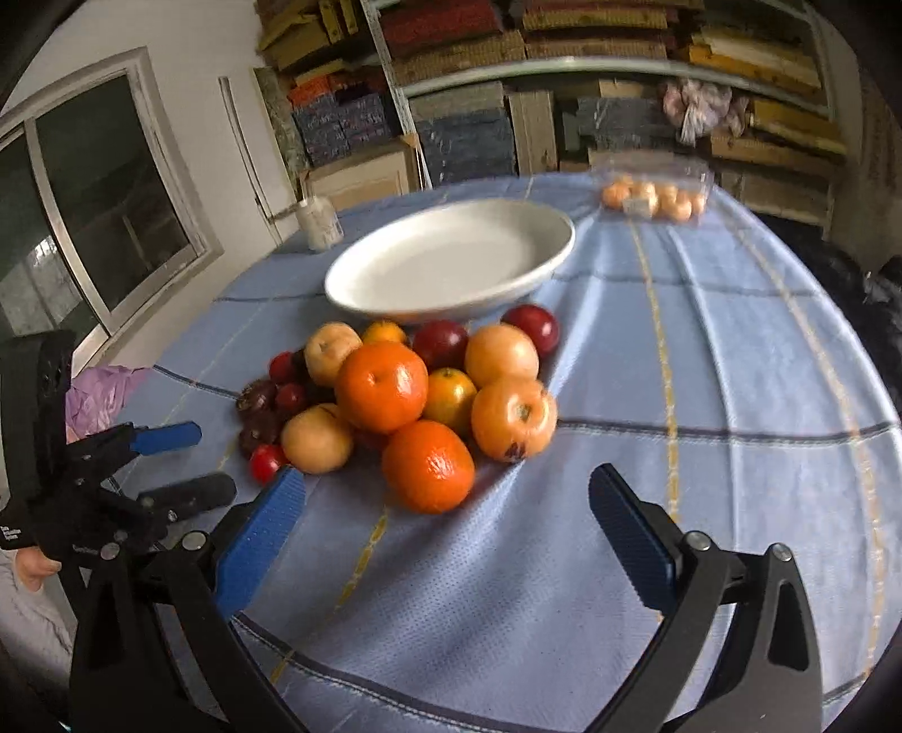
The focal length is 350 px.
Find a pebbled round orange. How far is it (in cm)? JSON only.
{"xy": [429, 466], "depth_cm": 15.1}
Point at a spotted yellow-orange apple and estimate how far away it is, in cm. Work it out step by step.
Pixel: (513, 419)
Edge pixels: (471, 419), (556, 419)
Size in pixels = 556 − 471 = 85 px
Physical size ≈ 4.4 cm
Depth = focal length × physical size ÷ size in pixels = 350 × 4.4 ÷ 85 = 18.1 cm
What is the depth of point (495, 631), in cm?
11.8
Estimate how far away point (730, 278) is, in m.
0.242
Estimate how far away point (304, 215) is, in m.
0.499
